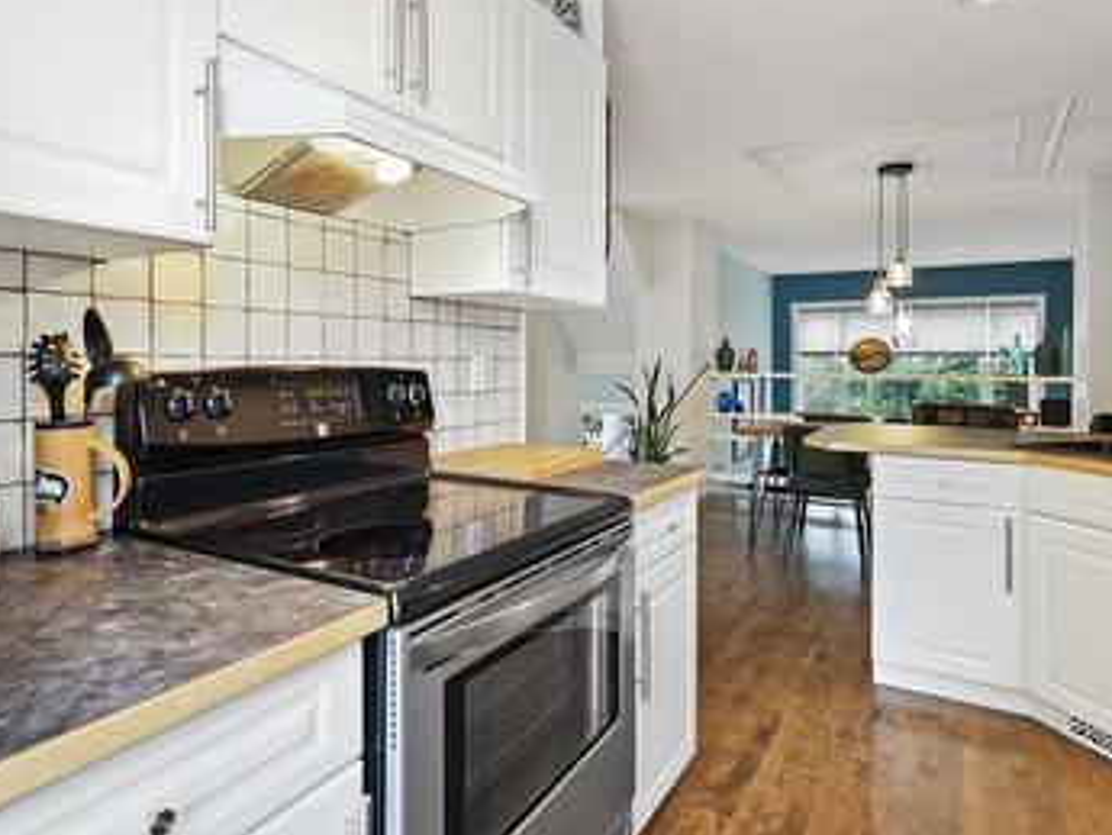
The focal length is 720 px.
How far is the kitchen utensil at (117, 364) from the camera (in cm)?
110.4
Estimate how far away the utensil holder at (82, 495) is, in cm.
107.0
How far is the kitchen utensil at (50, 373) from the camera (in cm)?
110.1
